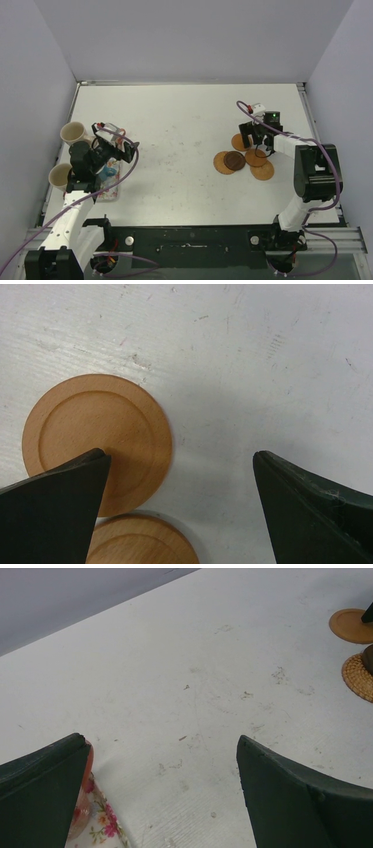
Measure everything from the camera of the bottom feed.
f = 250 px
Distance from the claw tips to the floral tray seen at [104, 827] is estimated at 21.0 cm.
